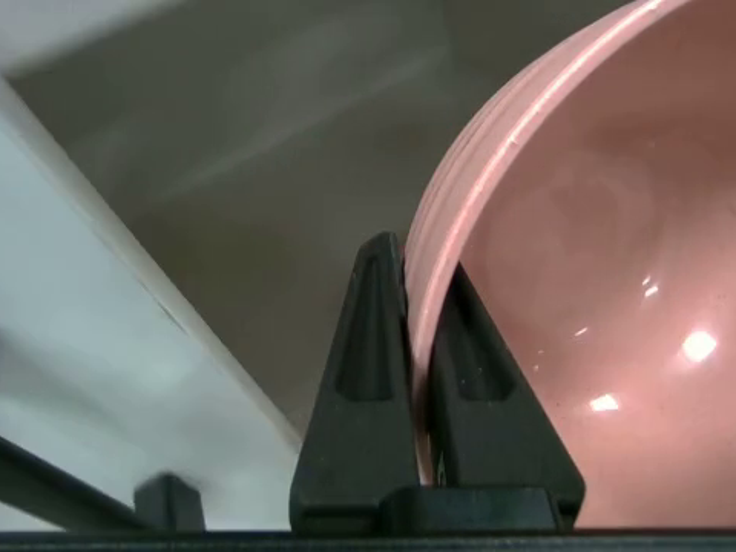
Q: Tell me the distance between the camera and the pink bowl at x=650, y=276.
A: Around 16.3 cm.
Q: Tell me the distance between the camera and the spot at pixel x=664, y=315.
A: Around 16.4 cm.
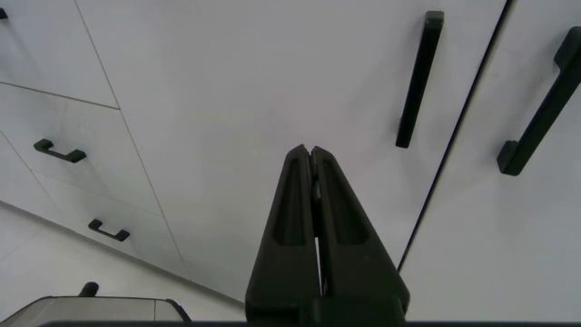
Q: Tell me the distance between the camera and the white door at x=272, y=82.
A: Around 28.3 cm.
Q: Tell me the distance between the camera and the spot at pixel x=176, y=153.
A: Around 40.3 cm.
